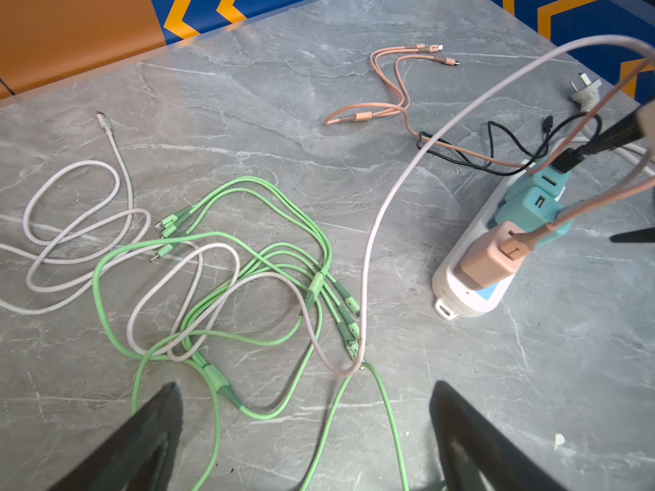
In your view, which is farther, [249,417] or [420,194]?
[420,194]

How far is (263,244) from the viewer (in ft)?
0.890

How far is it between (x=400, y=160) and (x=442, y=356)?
8.15 inches

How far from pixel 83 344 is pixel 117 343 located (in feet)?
0.090

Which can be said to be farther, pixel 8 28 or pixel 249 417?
pixel 8 28

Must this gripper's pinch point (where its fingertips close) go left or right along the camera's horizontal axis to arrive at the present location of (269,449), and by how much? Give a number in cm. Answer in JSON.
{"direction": "left", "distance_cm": 3.8}

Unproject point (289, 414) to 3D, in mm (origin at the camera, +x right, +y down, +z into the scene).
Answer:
(-31, 125, 219)

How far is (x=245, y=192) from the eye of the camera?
29.1cm

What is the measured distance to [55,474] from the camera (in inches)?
7.20

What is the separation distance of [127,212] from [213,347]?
0.149 meters

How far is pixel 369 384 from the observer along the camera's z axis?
0.778 feet

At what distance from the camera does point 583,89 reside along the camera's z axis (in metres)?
0.404

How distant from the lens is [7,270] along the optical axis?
0.226m

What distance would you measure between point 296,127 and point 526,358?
32.7cm

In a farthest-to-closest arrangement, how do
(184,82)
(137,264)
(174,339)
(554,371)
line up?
(184,82) → (554,371) → (137,264) → (174,339)

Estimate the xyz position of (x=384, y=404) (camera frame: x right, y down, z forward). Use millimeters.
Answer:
(46, 123, 233)

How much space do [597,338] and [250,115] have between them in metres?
0.427

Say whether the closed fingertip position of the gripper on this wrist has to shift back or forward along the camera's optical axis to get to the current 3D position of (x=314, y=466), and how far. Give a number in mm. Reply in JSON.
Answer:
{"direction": "forward", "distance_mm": 112}

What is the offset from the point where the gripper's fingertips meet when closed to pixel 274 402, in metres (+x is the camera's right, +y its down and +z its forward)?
(-0.037, 0.069, 0.125)

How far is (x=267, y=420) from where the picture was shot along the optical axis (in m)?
0.215

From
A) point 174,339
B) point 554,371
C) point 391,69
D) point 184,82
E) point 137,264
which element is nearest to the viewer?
point 174,339

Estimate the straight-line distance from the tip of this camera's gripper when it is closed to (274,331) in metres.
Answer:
0.153

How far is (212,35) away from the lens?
15.09 inches

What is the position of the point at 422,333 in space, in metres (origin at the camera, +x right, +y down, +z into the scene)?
(0.086, 0.075, 0.261)

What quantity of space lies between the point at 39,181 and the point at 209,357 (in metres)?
0.250

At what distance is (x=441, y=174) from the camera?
0.338 meters

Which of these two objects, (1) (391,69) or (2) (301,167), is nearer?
(2) (301,167)
